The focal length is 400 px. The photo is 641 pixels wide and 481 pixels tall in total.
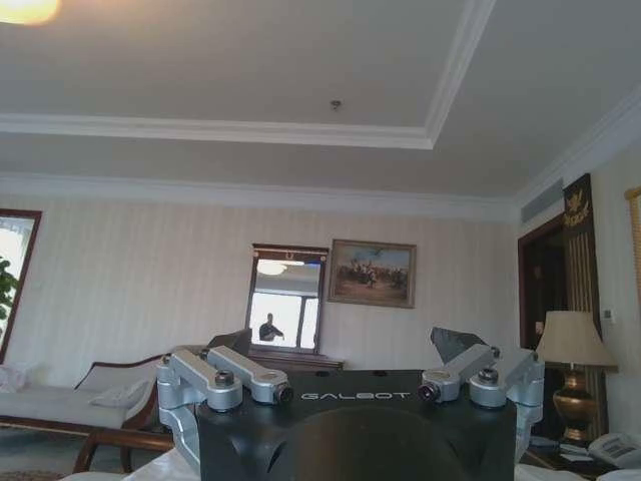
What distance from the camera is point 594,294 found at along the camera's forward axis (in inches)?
96.59

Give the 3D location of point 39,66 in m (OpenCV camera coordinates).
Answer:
(-1.813, -1.145, 2.519)

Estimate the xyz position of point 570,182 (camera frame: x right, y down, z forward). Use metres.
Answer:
(1.802, -0.450, 2.843)

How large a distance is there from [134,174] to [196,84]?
67.38 inches

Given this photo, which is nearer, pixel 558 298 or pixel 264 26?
pixel 264 26

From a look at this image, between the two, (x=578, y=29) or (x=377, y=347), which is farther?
(x=377, y=347)

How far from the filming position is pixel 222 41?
218.1cm

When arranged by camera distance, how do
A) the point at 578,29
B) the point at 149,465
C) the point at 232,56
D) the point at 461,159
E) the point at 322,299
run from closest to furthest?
1. the point at 149,465
2. the point at 578,29
3. the point at 232,56
4. the point at 461,159
5. the point at 322,299

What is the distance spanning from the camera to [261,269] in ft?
12.456

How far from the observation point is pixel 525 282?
11.468ft

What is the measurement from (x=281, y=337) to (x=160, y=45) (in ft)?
8.171

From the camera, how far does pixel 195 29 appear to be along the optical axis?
2.111 metres

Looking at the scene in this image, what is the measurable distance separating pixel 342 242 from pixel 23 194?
3413mm

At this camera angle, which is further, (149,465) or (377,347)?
(377,347)

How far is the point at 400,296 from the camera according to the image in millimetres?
3682

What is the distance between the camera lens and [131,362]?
3.696m

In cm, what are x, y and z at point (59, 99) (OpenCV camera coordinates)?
(-192.4, -106.5, 287.5)

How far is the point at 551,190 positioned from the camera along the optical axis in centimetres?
312.5

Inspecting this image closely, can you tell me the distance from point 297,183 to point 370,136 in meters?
1.053

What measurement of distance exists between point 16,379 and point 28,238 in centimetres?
150.0

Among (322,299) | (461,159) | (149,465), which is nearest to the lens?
(149,465)

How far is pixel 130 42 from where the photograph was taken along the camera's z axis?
7.355ft

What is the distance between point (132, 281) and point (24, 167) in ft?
5.265
